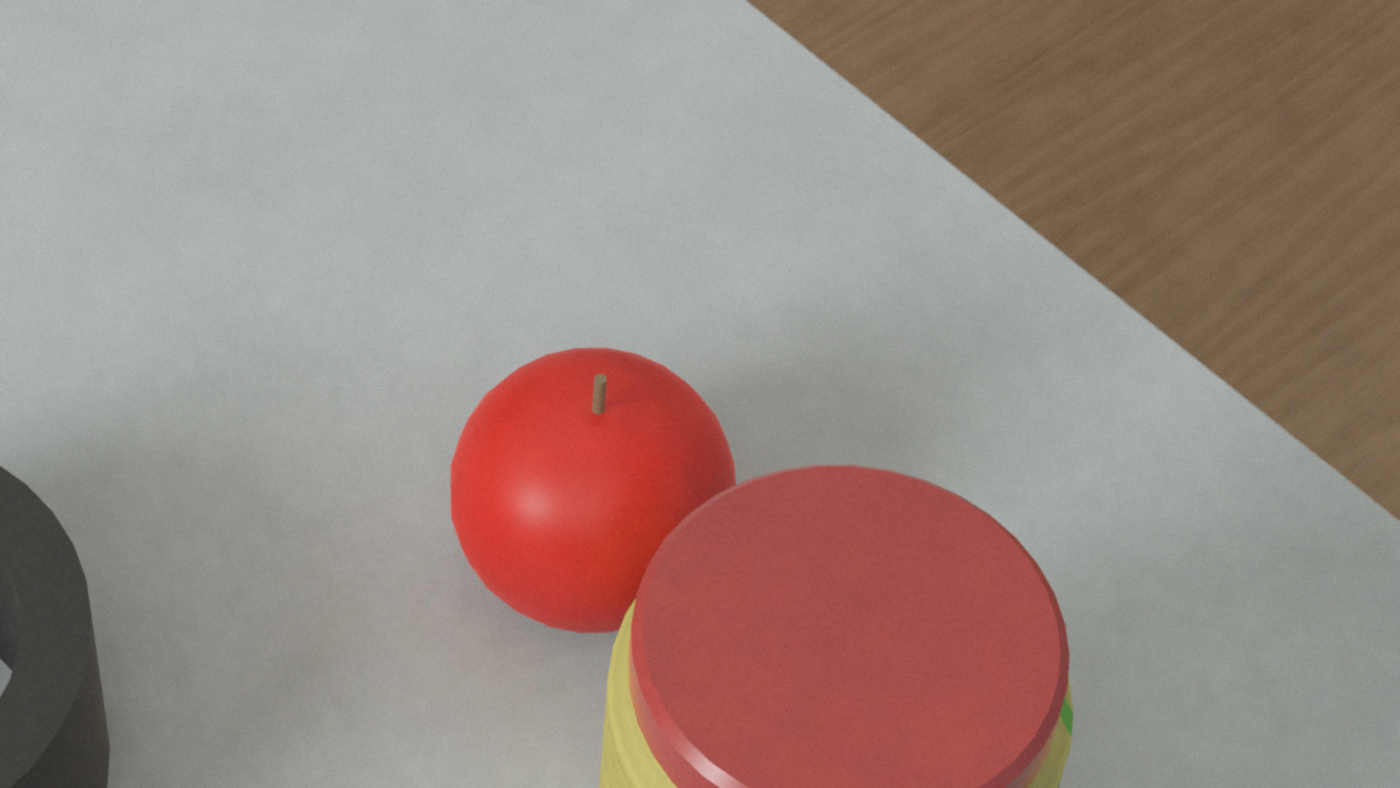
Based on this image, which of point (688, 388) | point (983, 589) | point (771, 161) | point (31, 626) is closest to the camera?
point (983, 589)

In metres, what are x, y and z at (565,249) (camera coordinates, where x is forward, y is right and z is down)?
(0.775, -0.031, -0.034)

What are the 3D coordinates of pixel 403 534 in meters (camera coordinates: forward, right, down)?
(0.722, -0.064, 0.030)

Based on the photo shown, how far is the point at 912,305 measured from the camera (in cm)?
77.1

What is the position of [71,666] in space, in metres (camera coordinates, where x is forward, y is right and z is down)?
(0.640, -0.121, 0.052)

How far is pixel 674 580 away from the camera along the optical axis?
23.73 inches

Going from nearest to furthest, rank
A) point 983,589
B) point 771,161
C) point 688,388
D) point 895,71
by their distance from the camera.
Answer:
point 983,589, point 688,388, point 771,161, point 895,71

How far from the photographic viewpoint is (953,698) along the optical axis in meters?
0.591

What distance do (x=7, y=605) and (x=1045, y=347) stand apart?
0.245 meters

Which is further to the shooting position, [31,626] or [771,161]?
[771,161]

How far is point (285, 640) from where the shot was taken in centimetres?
70.4

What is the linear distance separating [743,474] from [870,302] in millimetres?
59

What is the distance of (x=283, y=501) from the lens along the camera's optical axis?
2.381 ft

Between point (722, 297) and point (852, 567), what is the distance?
0.172 m

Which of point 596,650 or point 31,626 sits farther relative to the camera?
point 596,650

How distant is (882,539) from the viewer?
24.07 inches

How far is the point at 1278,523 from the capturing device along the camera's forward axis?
2.426ft

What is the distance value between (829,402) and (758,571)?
151mm

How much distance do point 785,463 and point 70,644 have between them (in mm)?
175

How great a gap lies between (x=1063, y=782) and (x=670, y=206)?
0.175 m

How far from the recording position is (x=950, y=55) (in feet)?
6.347

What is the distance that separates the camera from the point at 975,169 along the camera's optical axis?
1.881 meters

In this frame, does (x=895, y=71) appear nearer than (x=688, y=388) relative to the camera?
No
